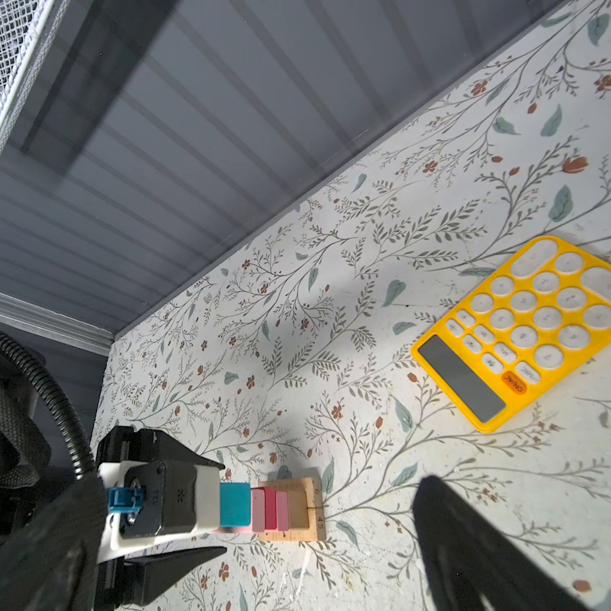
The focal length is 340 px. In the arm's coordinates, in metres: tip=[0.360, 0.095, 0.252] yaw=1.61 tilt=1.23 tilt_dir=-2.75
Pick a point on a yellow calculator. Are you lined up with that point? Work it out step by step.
Yellow calculator: at (535, 334)
Where the gripper would land if lowered vertically: (497, 529)
Offset right in the picture: about 0.070 m
Offset up in the picture: about 0.109 m
Picture right, in the arm's axes = (cos(yaw), sin(yaw)) = (cos(1.61), sin(1.61)) = (-0.039, 0.999)
Picture up, in the arm's axes = (-sin(yaw), cos(yaw)) = (-0.999, -0.039)
Move = offset right * picture right + offset up * picture up = 0.070 * (-0.039, 0.999) + 0.109 * (-0.999, -0.039) = (-0.112, 0.066) m
Target = tip + move = (0.360, 0.095) + (-0.112, 0.066) = (0.248, 0.161) m
Distance to move = sqrt((-0.112)^2 + 0.066^2) = 0.130 m
Lined up (within 0.02 m)? 0.130 >= 0.02, so no
